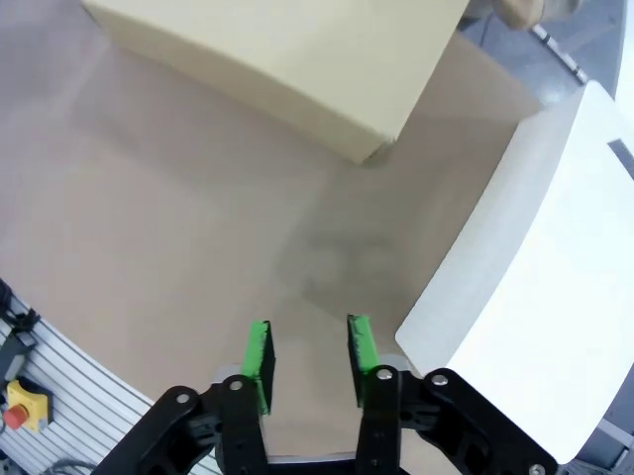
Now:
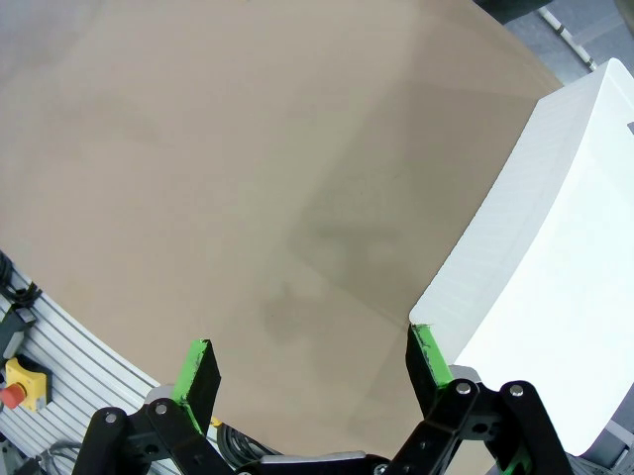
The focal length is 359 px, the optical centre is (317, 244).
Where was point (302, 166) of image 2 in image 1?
[290, 195]
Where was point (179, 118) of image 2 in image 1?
[171, 149]
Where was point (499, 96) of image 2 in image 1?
[481, 118]
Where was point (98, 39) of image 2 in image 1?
[90, 70]
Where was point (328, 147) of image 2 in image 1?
[314, 176]
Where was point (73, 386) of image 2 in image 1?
[74, 406]
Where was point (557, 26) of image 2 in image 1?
[543, 35]
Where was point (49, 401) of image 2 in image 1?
[50, 421]
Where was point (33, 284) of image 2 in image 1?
[31, 309]
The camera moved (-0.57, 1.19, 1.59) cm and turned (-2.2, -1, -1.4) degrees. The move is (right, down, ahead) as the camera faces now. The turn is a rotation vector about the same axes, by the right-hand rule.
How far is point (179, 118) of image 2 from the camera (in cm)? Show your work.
Same point in image 1: (171, 149)
Lens distortion: too large to triangulate
Depth ≈ 33.8 cm
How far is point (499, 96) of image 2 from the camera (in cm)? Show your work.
Same point in image 1: (481, 118)
Lens distortion: too large to triangulate
Depth ≈ 35.8 cm
